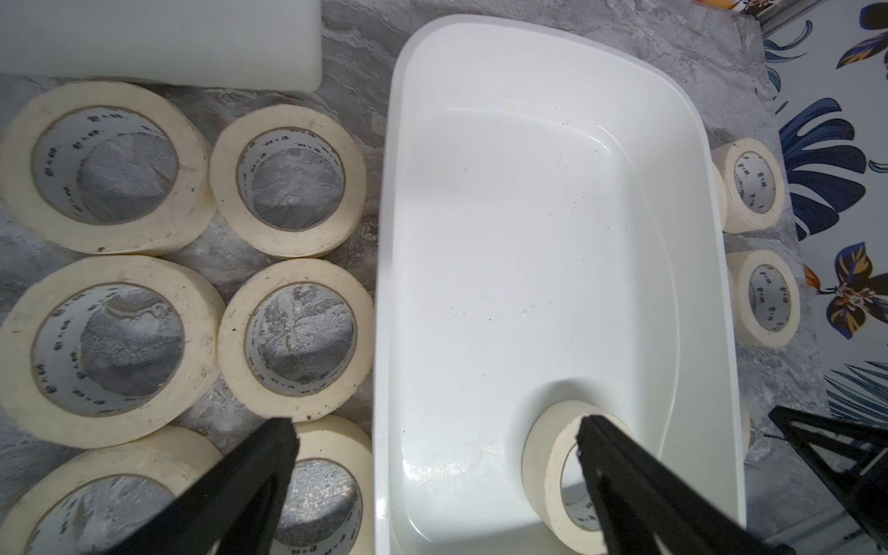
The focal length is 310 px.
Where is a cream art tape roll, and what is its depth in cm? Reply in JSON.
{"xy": [81, 114], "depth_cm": 21.5}
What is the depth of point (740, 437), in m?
0.280
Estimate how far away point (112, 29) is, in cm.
19.8
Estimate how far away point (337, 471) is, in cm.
26.5
